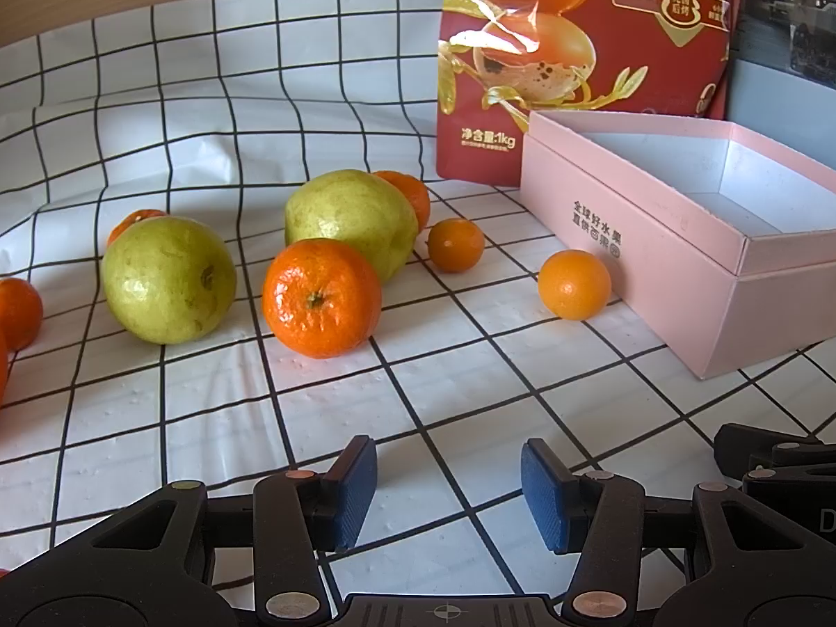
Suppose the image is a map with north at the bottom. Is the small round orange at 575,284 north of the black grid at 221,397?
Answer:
no
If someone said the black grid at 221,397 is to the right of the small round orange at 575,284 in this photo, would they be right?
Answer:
no
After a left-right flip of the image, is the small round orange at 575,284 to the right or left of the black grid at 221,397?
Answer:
left
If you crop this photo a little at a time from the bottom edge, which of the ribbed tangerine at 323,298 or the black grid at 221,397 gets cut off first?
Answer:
the black grid
